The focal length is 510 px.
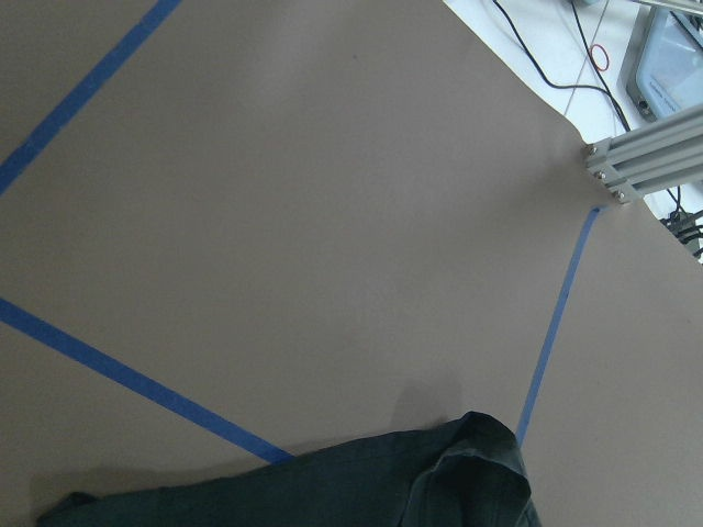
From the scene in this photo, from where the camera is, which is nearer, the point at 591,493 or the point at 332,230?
the point at 332,230

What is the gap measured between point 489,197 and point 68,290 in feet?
1.079

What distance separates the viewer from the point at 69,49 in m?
0.300

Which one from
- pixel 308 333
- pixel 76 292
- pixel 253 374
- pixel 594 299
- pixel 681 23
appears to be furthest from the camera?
pixel 681 23

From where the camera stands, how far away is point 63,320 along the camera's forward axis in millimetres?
278

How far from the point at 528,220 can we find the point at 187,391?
32.6 cm

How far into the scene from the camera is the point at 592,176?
51.4 centimetres

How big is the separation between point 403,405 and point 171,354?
166mm

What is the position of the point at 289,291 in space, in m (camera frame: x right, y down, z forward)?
(-0.042, 0.017, 0.343)

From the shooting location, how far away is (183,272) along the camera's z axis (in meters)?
0.312

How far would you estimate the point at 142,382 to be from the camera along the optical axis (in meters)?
0.291

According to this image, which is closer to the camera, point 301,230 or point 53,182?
point 53,182

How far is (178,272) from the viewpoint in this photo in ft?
1.019

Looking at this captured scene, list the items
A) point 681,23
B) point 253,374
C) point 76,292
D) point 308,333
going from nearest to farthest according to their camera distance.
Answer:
point 76,292
point 253,374
point 308,333
point 681,23

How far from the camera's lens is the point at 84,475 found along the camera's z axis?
0.888 feet

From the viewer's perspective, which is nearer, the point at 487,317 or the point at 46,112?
the point at 46,112

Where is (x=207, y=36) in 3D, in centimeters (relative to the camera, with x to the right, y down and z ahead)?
(-9.7, -15.4, 34.3)

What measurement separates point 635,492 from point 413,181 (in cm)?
35.4

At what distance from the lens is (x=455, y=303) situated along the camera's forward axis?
407 mm

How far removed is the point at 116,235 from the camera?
297mm

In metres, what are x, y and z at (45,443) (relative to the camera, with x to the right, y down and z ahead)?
(-0.159, 0.092, 0.265)

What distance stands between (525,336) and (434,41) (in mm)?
267

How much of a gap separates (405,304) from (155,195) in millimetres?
190
